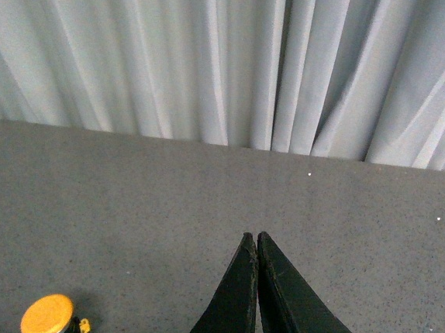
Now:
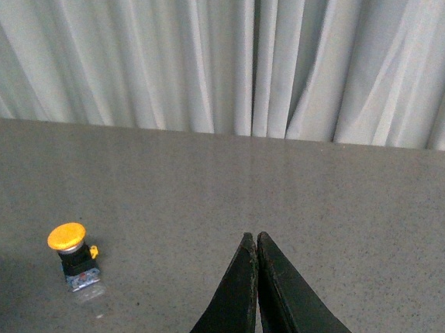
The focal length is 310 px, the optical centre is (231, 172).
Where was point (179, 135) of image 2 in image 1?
[187, 147]
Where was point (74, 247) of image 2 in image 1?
[58, 332]
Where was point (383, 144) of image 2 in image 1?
[425, 167]
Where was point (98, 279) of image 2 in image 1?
out of view
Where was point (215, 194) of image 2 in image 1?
[233, 230]
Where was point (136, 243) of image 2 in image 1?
[139, 301]
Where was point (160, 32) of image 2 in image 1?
[168, 28]
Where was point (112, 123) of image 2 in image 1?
[110, 129]
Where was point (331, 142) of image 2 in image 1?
[363, 162]
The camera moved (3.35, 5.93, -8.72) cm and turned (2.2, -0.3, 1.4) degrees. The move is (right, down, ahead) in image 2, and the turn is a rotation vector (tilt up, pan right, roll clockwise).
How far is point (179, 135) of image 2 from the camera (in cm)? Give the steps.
Match in image 1: (187, 147)
Lens distortion: small
Corrected for the turn = (187, 147) rotated by (-2.2, 0.3, -1.4) degrees = (188, 160)
Shift in y = 160 − 135 = 25 px
Pixels from centre = 160 − 172 = -12 px
Depth = (focal length × move down − pixels from centre × move ahead) / shift = (310 × 5.93 − (-12) × (-8.72)) / 25 = (1838.3 − 104.64) / 25 = 1733.66 / 25 = 69.3 cm
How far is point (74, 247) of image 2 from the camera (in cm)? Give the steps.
Match in image 1: (58, 332)
Lens distortion: small
Corrected for the turn = (58, 332) rotated by (-2.2, 0.3, -1.4) degrees = (61, 351)
Shift in y = 351 − 247 = 104 px
Pixels from centre = 351 − 172 = 179 px
Depth = (focal length × move down − pixels from centre × move ahead) / shift = (310 × 5.93 − 179 × (-8.72)) / 104 = (1838.3 − (-1560.88)) / 104 = 3399.18 / 104 = 32.7 cm
